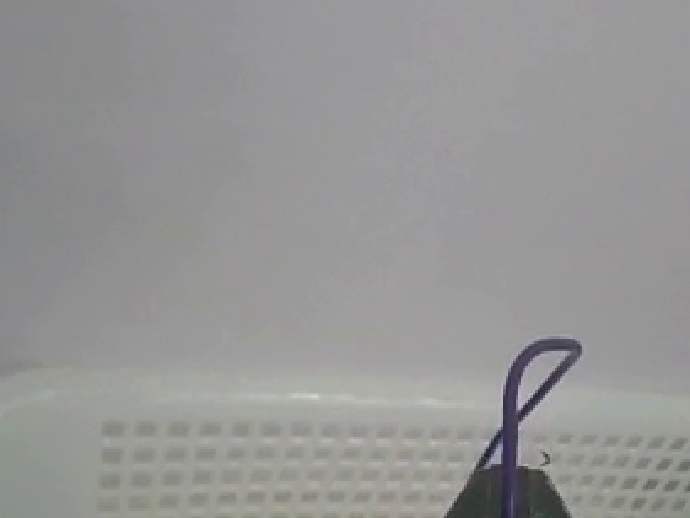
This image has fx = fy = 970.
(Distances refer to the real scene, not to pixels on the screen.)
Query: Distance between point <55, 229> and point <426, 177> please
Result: 98 millimeters.
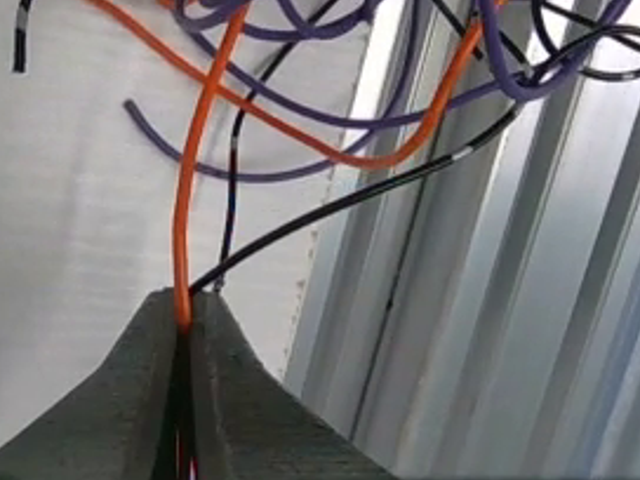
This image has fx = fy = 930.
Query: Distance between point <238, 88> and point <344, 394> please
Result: 80 millimeters.
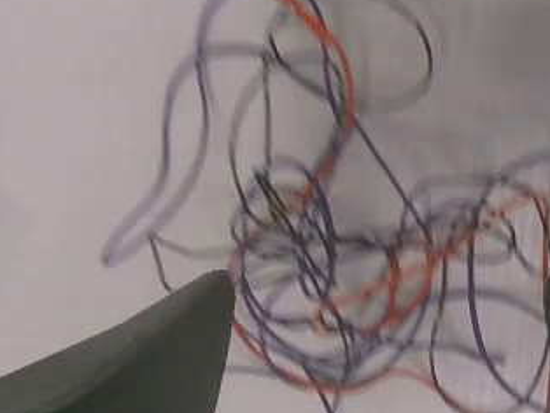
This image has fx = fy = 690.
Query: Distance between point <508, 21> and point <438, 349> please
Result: 132 millimeters.
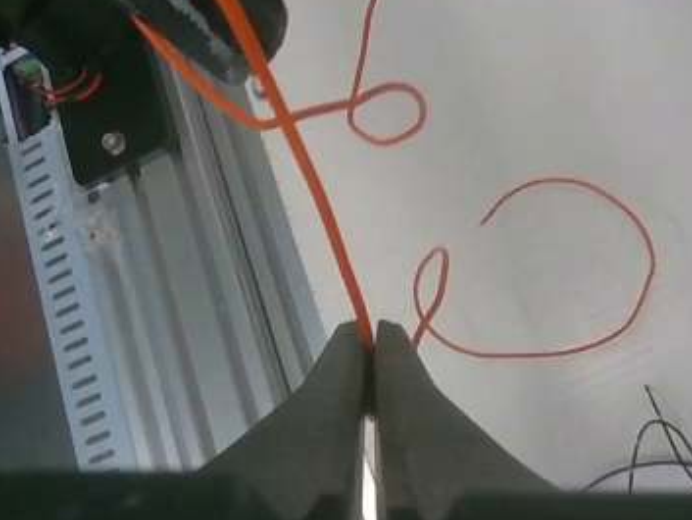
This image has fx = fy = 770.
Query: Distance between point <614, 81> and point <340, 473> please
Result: 338 millimeters.
